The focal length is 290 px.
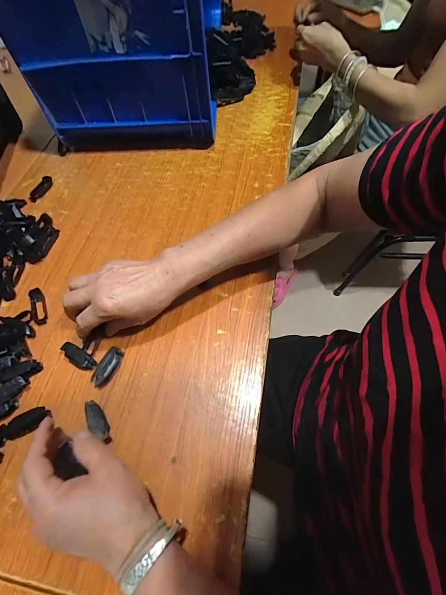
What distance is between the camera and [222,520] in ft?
0.945

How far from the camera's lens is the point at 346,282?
100.3cm

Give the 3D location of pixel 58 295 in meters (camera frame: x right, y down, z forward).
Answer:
(-0.242, -0.002, 0.426)

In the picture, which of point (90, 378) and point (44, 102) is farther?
point (44, 102)

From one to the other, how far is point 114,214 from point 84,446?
36.8 cm

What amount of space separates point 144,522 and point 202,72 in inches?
22.83

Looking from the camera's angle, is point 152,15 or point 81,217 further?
point 81,217

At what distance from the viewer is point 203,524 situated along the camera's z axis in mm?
289

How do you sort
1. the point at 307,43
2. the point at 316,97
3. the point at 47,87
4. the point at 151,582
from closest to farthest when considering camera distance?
the point at 151,582 < the point at 47,87 < the point at 307,43 < the point at 316,97

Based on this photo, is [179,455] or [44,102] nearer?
[179,455]

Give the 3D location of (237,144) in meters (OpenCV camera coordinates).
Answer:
(0.029, -0.300, 0.572)

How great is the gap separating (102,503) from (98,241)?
1.199ft

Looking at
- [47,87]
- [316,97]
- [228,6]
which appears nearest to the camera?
[47,87]

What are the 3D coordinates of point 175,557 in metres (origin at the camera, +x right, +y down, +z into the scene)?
(-0.036, 0.199, 0.224)

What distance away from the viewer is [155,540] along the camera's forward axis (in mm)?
228

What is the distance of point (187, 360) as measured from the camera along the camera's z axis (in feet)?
1.221

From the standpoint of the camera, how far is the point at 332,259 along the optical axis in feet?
3.418

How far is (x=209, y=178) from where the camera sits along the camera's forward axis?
0.528 meters

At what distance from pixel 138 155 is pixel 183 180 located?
4.97 inches

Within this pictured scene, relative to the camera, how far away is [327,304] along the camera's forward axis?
105.4cm

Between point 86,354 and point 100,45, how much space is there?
46.0cm

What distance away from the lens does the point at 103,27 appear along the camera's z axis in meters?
0.425

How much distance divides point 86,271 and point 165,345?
0.607 feet
